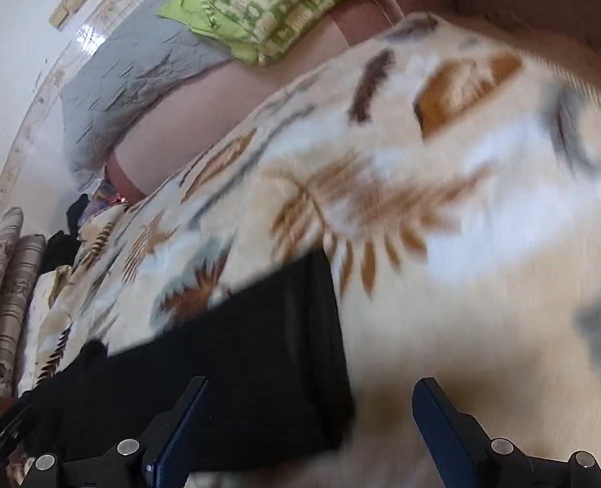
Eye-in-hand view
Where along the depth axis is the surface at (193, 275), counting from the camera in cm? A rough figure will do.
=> 29 centimetres.
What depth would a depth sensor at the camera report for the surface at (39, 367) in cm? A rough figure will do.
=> 43 centimetres.
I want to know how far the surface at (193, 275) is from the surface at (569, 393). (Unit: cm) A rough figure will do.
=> 30 centimetres.
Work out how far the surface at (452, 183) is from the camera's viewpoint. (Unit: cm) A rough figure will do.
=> 18 centimetres.
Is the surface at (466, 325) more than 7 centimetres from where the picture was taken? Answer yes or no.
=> Yes.
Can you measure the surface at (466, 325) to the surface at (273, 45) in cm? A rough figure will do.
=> 58 centimetres.
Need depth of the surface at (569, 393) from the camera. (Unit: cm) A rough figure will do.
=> 7 centimetres.
